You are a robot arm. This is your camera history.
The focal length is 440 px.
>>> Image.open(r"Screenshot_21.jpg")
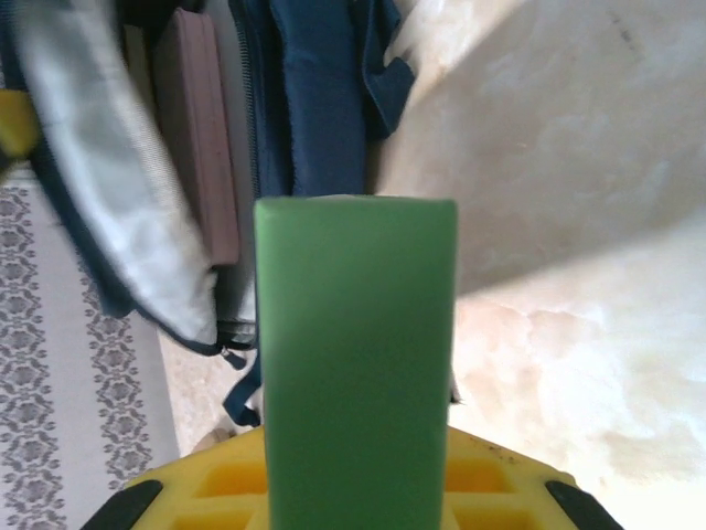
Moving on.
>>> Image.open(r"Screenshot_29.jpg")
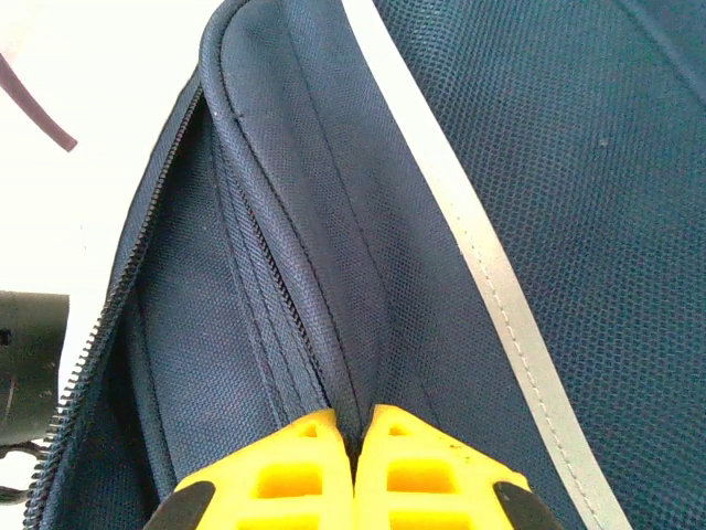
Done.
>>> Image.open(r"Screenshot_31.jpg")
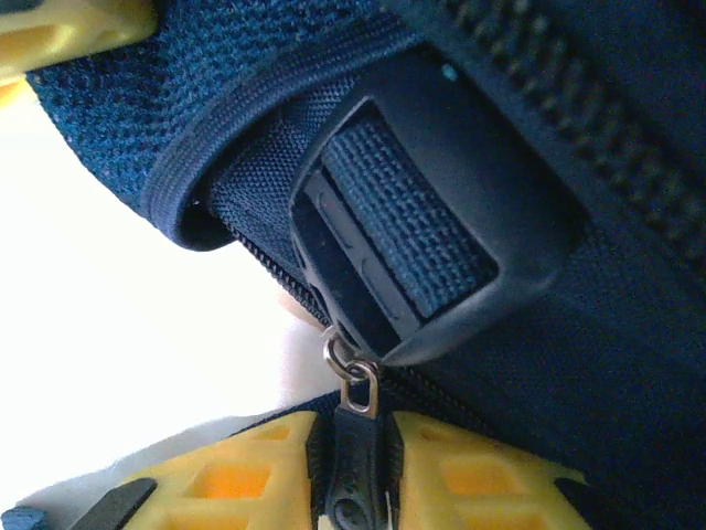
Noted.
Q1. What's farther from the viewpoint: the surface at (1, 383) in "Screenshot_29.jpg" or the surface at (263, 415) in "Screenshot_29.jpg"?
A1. The surface at (1, 383) in "Screenshot_29.jpg".

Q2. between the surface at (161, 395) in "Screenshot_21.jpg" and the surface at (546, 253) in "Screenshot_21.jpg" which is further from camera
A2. The surface at (161, 395) in "Screenshot_21.jpg".

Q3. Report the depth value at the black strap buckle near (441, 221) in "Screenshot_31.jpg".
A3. 0.052 metres.

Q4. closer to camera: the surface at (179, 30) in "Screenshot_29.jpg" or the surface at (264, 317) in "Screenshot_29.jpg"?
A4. The surface at (264, 317) in "Screenshot_29.jpg".

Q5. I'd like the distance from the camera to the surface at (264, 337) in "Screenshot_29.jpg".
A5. 0.108 metres.

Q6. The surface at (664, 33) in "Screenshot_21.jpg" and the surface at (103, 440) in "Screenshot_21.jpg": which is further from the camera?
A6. The surface at (103, 440) in "Screenshot_21.jpg".

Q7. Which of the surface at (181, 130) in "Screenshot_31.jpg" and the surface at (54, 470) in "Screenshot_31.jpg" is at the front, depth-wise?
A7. The surface at (181, 130) in "Screenshot_31.jpg".

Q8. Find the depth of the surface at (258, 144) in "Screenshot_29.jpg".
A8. 0.099 metres.

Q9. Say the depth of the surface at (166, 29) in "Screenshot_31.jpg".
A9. 0.068 metres.

